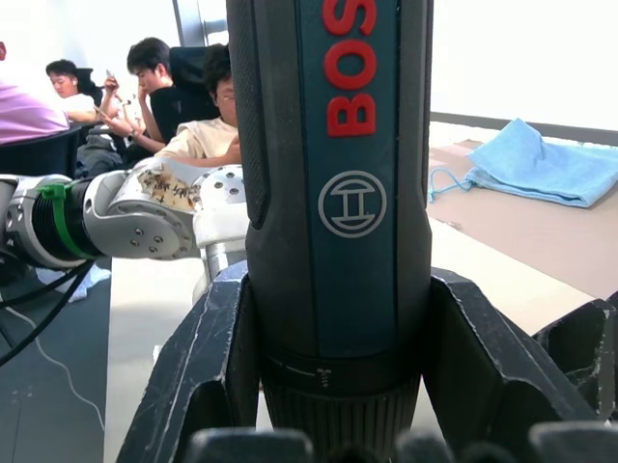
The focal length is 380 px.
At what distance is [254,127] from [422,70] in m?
0.029

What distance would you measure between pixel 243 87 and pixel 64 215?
9.56 inches

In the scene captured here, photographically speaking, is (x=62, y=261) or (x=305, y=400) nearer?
(x=305, y=400)

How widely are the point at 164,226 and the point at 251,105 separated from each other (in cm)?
20.0

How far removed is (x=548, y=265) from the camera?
0.353 meters

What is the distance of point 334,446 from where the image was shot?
3.17 inches

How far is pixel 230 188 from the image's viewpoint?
247 mm

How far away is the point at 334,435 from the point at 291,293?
35 millimetres

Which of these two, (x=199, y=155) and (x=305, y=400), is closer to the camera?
(x=305, y=400)

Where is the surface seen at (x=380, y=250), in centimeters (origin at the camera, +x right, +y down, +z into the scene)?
(1.2, 0.4, 6.5)

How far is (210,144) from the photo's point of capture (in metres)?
1.157

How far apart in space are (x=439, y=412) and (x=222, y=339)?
0.046 meters

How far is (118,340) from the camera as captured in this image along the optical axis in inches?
12.03

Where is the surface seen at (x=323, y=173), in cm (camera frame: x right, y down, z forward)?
(0.2, -0.9, 6.1)

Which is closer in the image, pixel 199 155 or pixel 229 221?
pixel 229 221

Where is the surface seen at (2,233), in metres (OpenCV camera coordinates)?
(-0.215, 0.003, 0.261)

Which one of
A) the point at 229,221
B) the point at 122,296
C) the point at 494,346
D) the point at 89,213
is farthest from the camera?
the point at 122,296

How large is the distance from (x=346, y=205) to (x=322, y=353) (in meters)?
0.029

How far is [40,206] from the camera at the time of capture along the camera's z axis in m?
0.252

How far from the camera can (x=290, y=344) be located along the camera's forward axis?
7.3 cm

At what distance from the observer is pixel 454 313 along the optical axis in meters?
0.068

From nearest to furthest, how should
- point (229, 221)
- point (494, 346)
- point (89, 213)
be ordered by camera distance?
point (494, 346), point (229, 221), point (89, 213)

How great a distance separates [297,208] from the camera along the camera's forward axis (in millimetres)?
64
